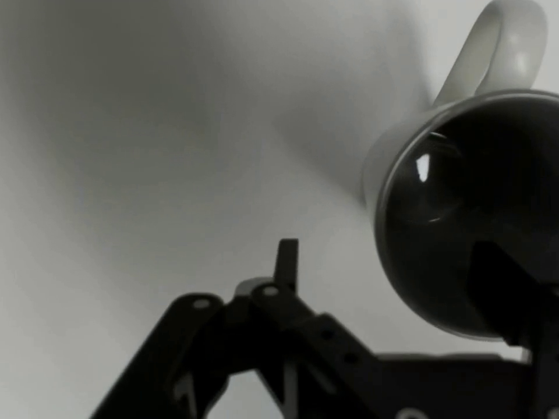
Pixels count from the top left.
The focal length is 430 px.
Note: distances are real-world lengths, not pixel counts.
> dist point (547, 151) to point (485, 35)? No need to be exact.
2 inches
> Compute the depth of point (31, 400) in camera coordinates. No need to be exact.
13 inches
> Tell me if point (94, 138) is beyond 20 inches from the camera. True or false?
false
